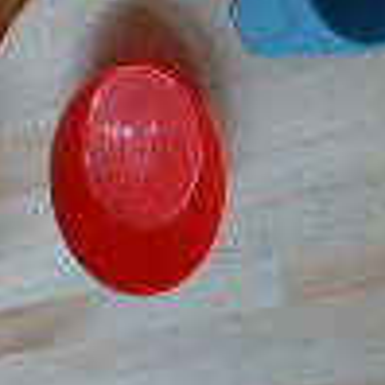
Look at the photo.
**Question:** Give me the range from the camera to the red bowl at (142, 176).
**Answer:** about 34.9cm

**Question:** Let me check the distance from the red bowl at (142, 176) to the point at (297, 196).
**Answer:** about 11.7cm

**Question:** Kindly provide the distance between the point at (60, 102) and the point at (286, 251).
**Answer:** about 18.9cm

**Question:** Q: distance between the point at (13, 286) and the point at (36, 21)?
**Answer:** about 15.7cm

